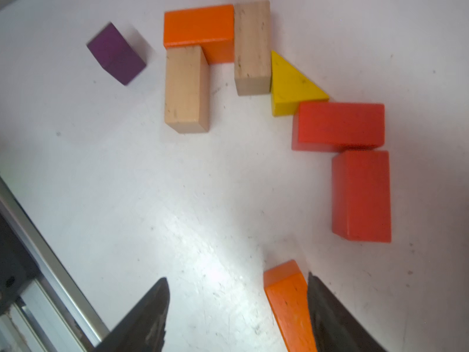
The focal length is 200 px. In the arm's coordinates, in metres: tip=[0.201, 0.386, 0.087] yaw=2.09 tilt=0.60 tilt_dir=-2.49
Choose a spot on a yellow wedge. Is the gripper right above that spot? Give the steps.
Yellow wedge: pixel (292, 85)
Spot straight below the gripper: (250, 250)
Gap right in the picture ≈ 0.034 m
Gap up in the picture ≈ 0.121 m
Picture right, in the arm's axes = (cos(yaw), sin(yaw)) = (cos(2.09), sin(2.09)) = (-0.496, 0.868)
Picture up, in the arm's axes = (-sin(yaw), cos(yaw)) = (-0.868, -0.496)
Move = gap right · picture right + gap up · picture up = 0.034 · (-0.496, 0.868) + 0.121 · (-0.868, -0.496) = (-0.122, -0.031) m
Goal = tip + move = (0.201, 0.386) + (-0.122, -0.031) = (0.079, 0.355) m
Length of the move = √((-0.122)² + (-0.031)²) = 0.126 m
Lined up (within 0.02 m)? 0.126 ≥ 0.02, so no
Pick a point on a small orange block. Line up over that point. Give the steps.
Small orange block: pixel (287, 301)
Spot straight below the gripper: (250, 250)
Gap right in the picture ≈ 0.027 m
Gap up in the picture ≈ -0.025 m
Picture right, in the arm's axes = (cos(yaw), sin(yaw)) = (cos(2.09), sin(2.09)) = (-0.496, 0.868)
Picture up, in the arm's axes = (-sin(yaw), cos(yaw)) = (-0.868, -0.496)
Move = gap right · picture right + gap up · picture up = 0.027 · (-0.496, 0.868) + (-0.025) · (-0.868, -0.496) = (0.008, 0.036) m
Goal = tip + move = (0.201, 0.386) + (0.008, 0.036) = (0.209, 0.422) m
Length of the move = √(0.008² + 0.036²) = 0.037 m
Already lined up (within 0.02 m)? 0.037 ≥ 0.02, so no
